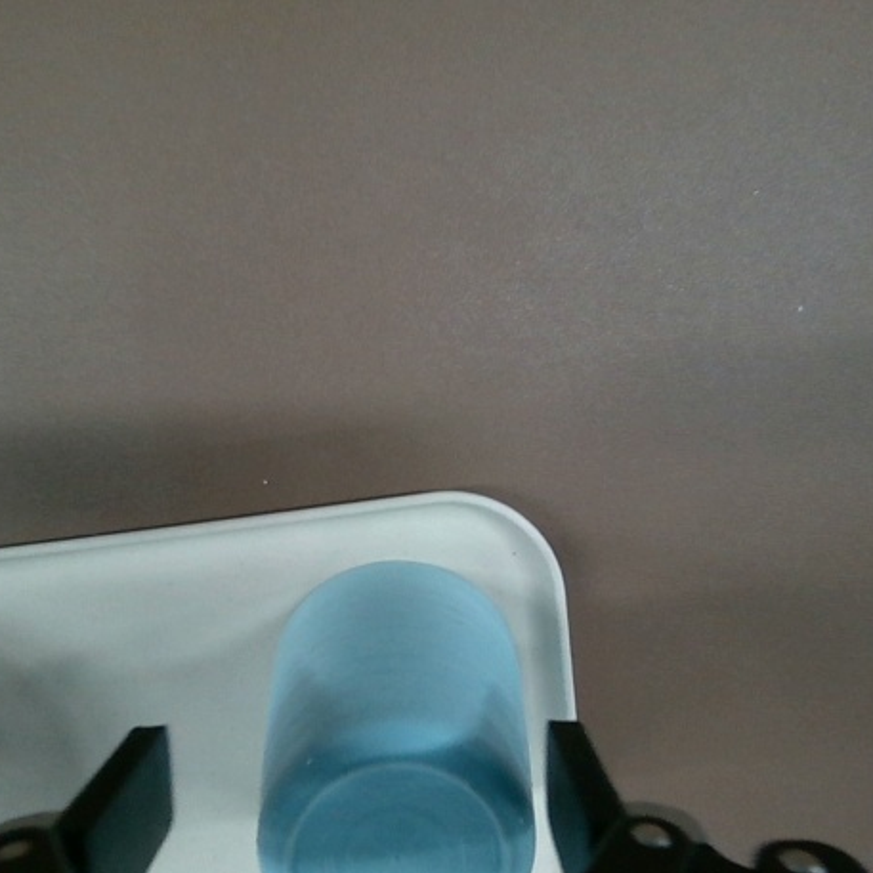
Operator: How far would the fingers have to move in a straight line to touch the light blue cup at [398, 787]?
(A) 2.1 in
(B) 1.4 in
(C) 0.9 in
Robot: (B)
